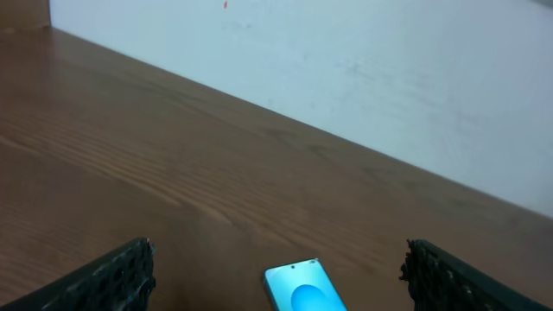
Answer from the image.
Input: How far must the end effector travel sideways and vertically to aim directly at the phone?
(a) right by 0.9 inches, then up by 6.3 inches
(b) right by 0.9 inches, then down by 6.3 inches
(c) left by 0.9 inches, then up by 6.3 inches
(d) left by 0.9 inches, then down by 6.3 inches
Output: b
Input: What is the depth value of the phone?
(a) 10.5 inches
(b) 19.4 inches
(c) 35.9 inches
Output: a
